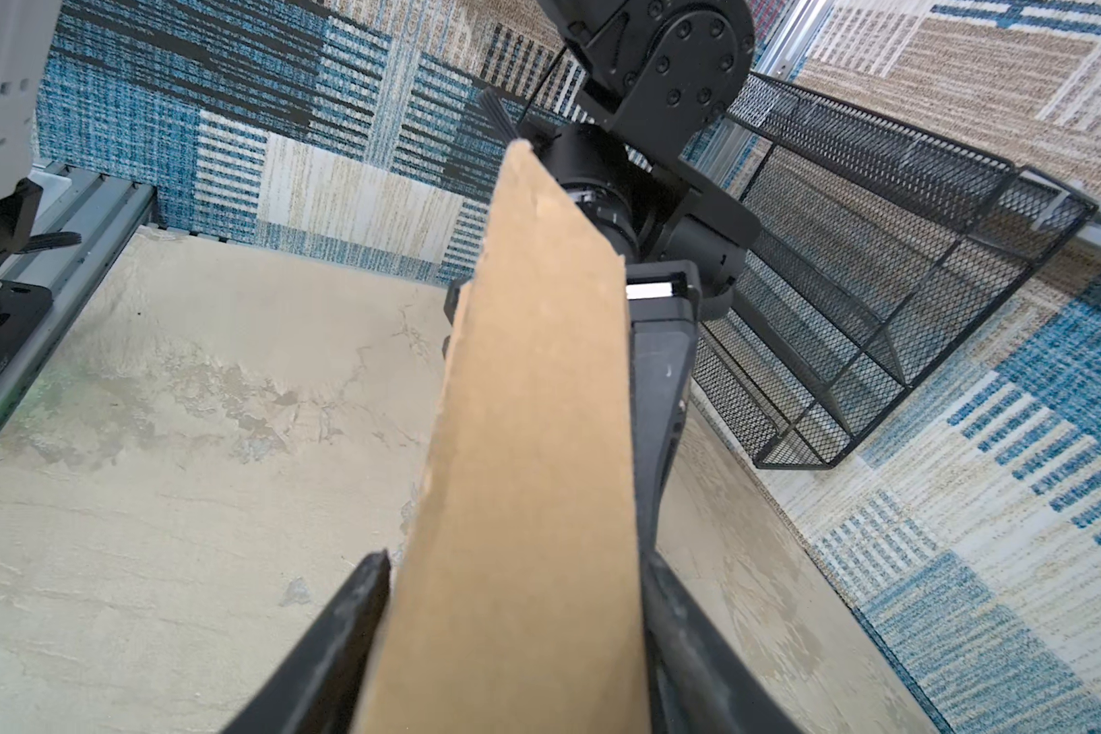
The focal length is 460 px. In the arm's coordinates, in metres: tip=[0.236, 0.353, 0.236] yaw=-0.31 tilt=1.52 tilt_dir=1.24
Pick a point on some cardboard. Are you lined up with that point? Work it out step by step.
Cardboard: at (511, 648)
Where the gripper would land if lowered straight down: (505, 583)
Error right in the image ~ -0.007 m
Error up in the image ~ -0.020 m
Image right, in the arm's axes = (cos(yaw), sin(yaw)) = (cos(-0.31), sin(-0.31)) = (0.952, -0.305)
Image up, in the arm's axes = (-sin(yaw), cos(yaw)) = (0.305, 0.952)
Move = error right * image right + error up * image up = -0.007 * (0.952, -0.305) + (-0.020) * (0.305, 0.952) = (-0.013, -0.017) m
New position = tip + move = (0.236, 0.353) + (-0.013, -0.017) = (0.223, 0.336) m
Length of the move = sqrt((-0.013)**2 + (-0.017)**2) = 0.021 m
Lined up (within 0.02 m)? 0.021 >= 0.02, so no
